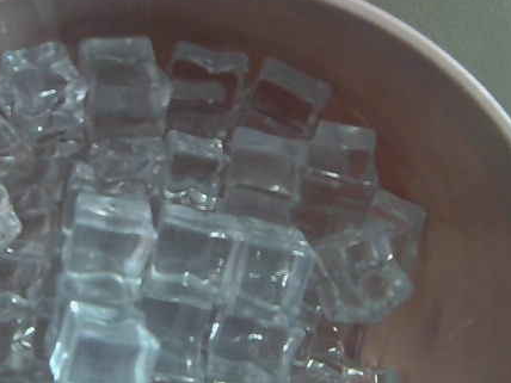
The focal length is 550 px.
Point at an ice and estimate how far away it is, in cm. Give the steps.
Position in the image: (288, 100)
Opposite edges: (250, 87), (317, 119)
Apparent size = sqrt((317 - 250)**2 + (119 - 87)**2) = 74 px
Actual size ~ 2.2 cm
Depth = focal length * actual size / apparent size = 550 * 2.2 / 74 = 16.4 cm
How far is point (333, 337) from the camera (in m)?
0.18
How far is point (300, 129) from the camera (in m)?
0.17
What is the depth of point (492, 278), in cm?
15.5
